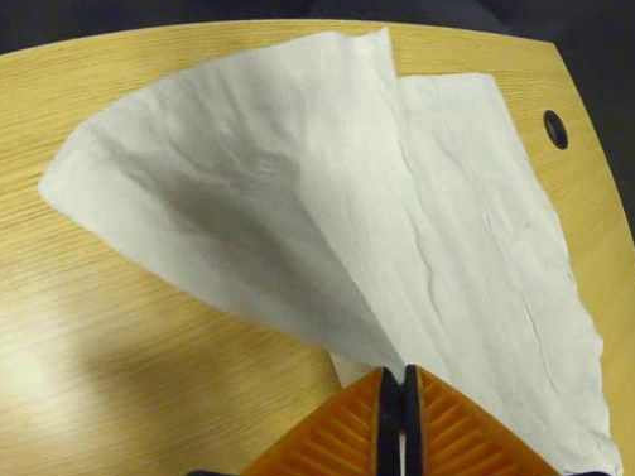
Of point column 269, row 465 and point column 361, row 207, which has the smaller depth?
point column 269, row 465
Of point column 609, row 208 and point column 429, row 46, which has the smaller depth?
point column 429, row 46
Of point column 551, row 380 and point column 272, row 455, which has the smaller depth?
point column 272, row 455
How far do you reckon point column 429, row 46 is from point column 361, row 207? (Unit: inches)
I get 8.3 in.
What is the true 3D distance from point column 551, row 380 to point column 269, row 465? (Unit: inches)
Around 14.2 in.
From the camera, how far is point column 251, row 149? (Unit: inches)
Estimated at 9.2 in.
